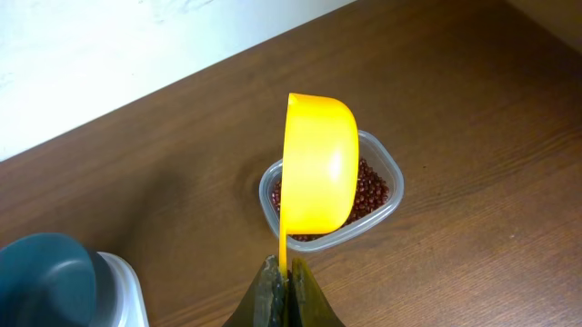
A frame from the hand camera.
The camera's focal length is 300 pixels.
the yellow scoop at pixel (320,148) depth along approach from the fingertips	2.1 cm
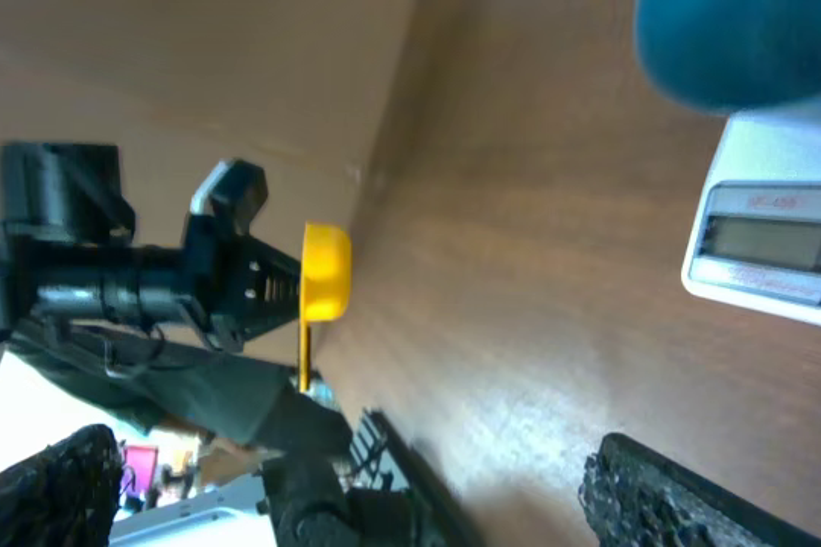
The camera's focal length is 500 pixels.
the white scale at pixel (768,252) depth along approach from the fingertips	15.5 cm
